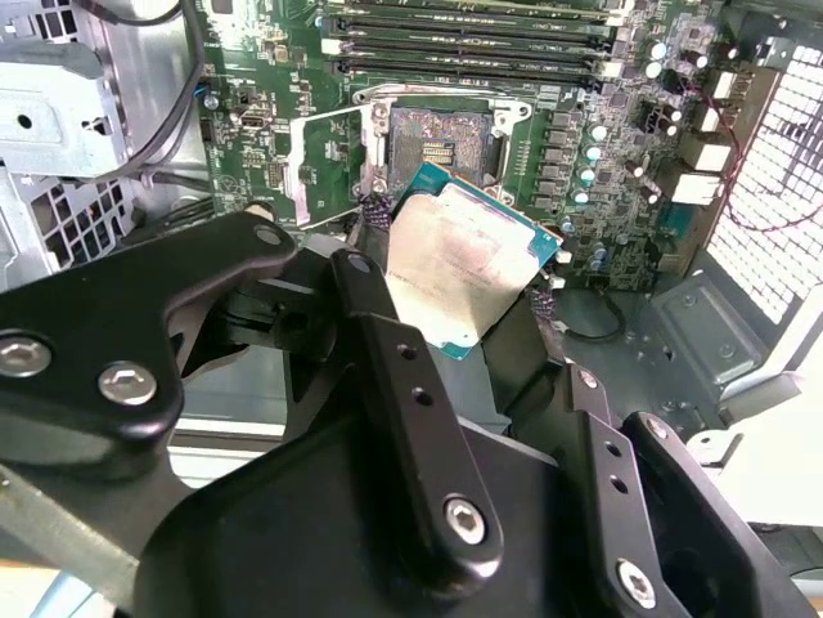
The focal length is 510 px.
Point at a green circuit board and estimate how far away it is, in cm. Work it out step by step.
Pixel: (338, 95)
Endpoints: (206, 144), (675, 144)
Span in pixels = 675 - 206 = 469 px
Real span ~ 28.2 cm
Depth = focal length * real span / span in pixels = 510 * 28.2 / 469 = 30.7 cm
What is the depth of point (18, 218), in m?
0.25
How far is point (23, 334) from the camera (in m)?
0.06
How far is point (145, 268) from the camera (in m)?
0.08
